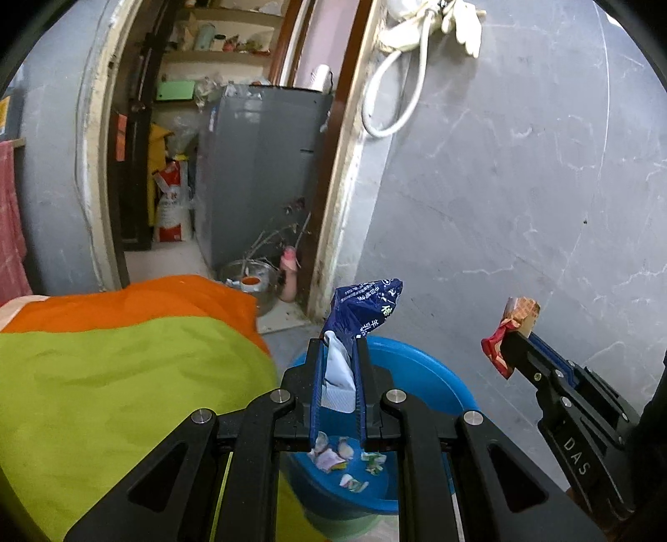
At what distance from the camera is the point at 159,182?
1.12m

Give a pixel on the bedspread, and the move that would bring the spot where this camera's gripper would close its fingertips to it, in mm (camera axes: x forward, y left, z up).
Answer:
(125, 367), offset (14, 168, -35)

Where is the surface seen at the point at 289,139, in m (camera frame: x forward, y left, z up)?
(0.923, 0.187, 0.578)

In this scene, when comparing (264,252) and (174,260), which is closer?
(264,252)

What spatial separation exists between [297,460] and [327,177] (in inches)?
30.19

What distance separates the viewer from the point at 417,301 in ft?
2.36

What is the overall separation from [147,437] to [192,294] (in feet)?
0.54

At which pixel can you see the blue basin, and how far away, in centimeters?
(421, 375), 37.3 centimeters

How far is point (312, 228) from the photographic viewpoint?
0.90 meters

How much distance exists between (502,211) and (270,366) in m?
0.55

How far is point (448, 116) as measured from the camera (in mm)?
519

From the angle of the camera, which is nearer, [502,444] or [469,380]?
[502,444]

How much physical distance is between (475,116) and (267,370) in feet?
2.21

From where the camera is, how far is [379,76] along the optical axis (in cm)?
45.2

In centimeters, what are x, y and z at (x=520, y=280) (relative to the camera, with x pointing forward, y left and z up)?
(44.7, -40.2, 0.0)

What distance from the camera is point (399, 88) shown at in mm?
606

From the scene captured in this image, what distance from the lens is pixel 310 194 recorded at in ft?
3.57

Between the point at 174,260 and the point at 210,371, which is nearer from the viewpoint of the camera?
the point at 210,371

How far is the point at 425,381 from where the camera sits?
1.210 ft

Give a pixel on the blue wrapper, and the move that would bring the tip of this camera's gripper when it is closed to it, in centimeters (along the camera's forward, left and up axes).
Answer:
(367,311), offset (5.6, -2.4, 1.3)
